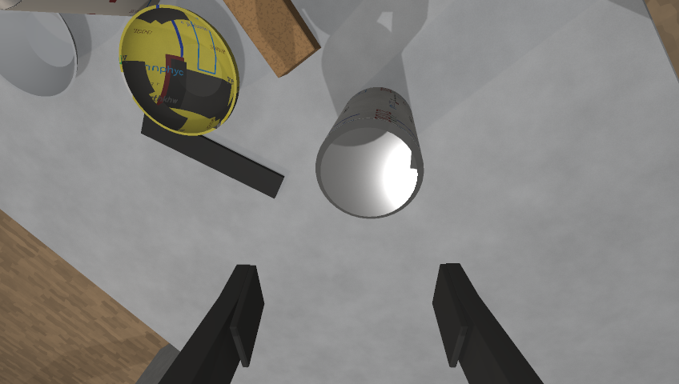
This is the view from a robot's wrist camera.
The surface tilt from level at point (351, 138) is 0°.
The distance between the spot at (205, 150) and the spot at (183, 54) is 4 in.
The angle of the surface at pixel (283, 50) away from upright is 90°.
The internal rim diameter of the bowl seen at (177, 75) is 4 in.
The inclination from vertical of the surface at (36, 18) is 90°.
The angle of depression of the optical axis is 62°.
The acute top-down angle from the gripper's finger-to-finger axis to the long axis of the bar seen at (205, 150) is 27°.
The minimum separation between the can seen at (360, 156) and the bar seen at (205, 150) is 3 in.
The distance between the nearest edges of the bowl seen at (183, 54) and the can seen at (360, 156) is 3 in.
